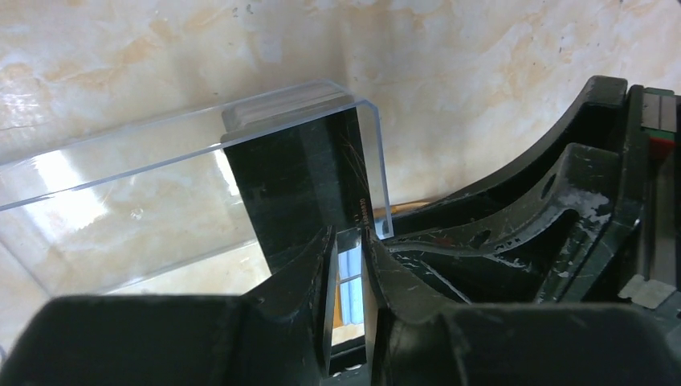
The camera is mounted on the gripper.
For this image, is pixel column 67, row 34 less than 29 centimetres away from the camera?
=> Yes.
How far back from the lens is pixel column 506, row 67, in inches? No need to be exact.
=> 9 inches.
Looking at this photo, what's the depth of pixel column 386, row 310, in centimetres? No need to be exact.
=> 7 centimetres.
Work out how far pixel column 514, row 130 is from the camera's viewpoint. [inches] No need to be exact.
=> 10 inches.
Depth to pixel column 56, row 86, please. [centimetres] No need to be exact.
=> 16 centimetres.
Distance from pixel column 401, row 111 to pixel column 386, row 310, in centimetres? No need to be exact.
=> 17 centimetres.
